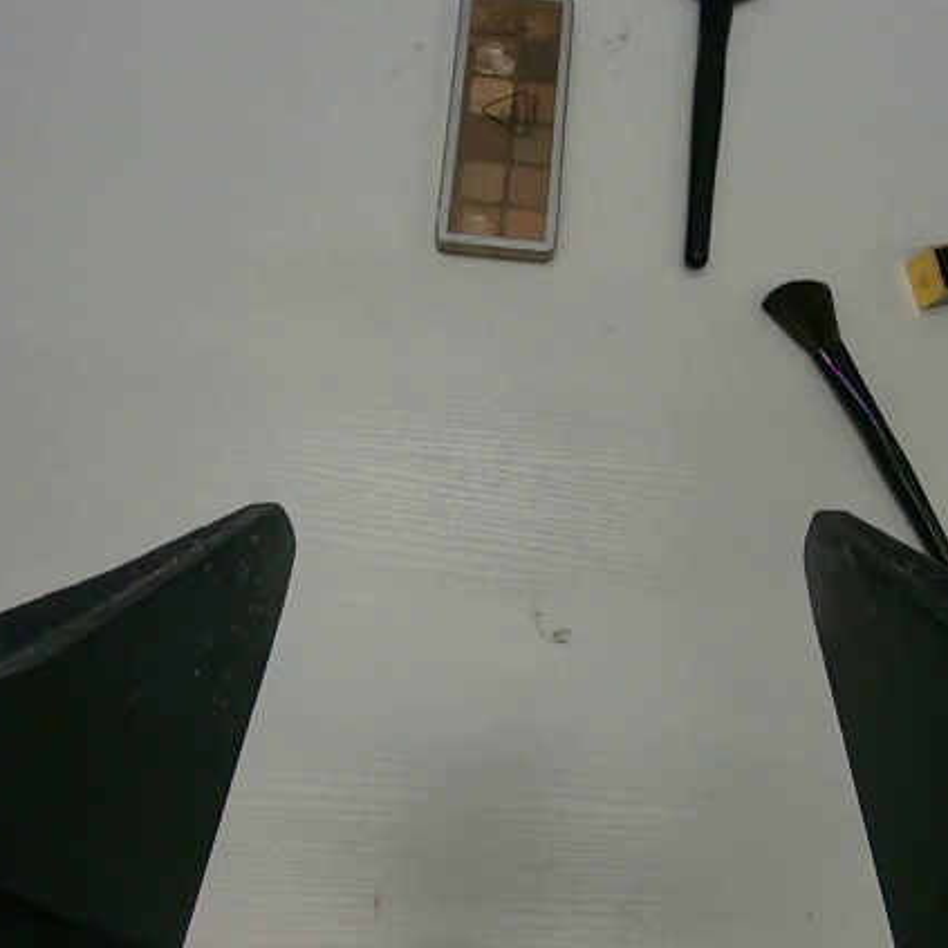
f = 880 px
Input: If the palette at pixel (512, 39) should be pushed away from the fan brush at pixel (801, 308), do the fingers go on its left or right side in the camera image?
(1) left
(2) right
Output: 2
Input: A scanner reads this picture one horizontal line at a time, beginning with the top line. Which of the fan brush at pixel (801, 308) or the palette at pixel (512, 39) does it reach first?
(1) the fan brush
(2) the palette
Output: 2
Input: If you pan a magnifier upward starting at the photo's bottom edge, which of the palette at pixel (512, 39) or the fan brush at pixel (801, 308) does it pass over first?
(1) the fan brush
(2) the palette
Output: 1
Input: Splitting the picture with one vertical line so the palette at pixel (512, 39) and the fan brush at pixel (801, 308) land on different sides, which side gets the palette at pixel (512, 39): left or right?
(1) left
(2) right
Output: 1
